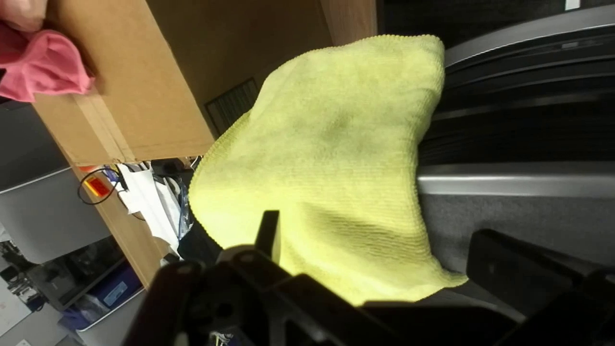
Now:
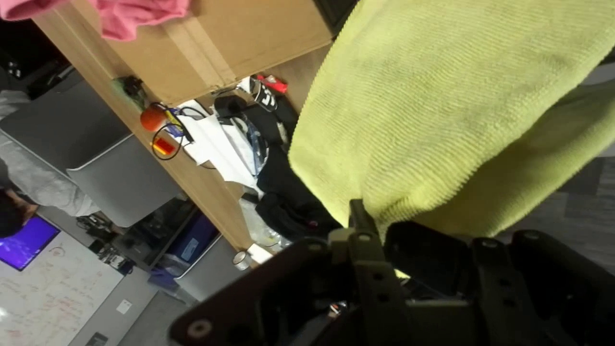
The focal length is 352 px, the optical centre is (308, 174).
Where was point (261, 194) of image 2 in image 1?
[181, 259]
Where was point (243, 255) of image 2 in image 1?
hidden
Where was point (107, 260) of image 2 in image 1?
[17, 291]
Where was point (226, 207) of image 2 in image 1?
[152, 262]
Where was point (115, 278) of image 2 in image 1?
[20, 313]
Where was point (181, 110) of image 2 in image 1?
hidden
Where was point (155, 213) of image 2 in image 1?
[89, 247]
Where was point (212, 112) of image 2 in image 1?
[148, 167]
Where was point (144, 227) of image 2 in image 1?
[72, 260]
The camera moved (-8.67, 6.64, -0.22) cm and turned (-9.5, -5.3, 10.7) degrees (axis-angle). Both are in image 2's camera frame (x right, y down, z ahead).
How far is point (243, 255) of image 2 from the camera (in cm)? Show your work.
Match in image 1: hidden, so can't triangulate
Depth by eye ≈ 182.5 cm
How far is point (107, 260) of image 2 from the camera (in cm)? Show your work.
Match in image 1: (17, 291)
Lens distortion: small
Without the rotation = (17, 291) rotated by (9.5, 5.3, -10.7) degrees = (98, 267)
Shift in x = 98 - 107 = -9 px, too small to triangulate
Depth by eye ≈ 330.8 cm
